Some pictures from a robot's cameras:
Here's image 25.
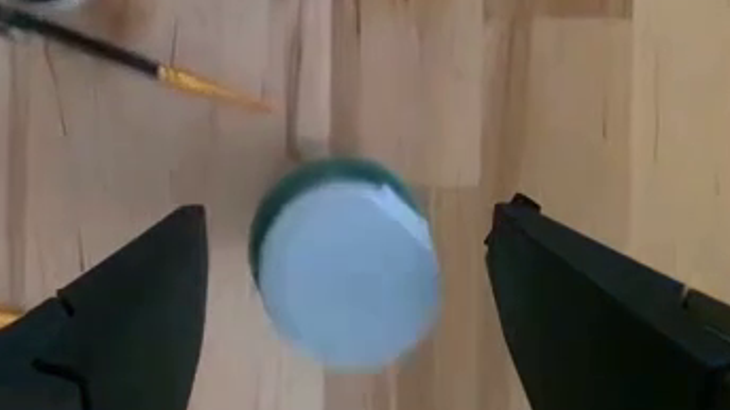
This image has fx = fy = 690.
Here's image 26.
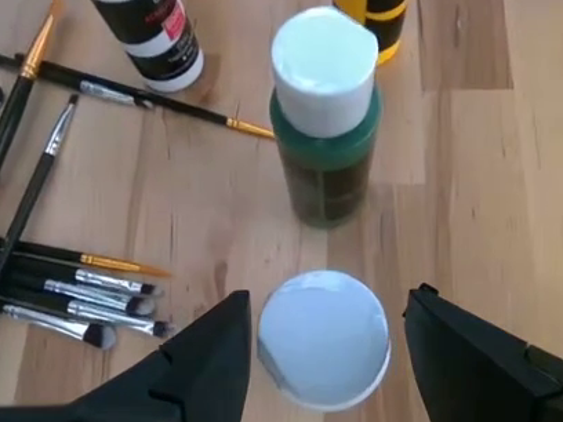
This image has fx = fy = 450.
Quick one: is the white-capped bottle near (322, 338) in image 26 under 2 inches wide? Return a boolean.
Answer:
True
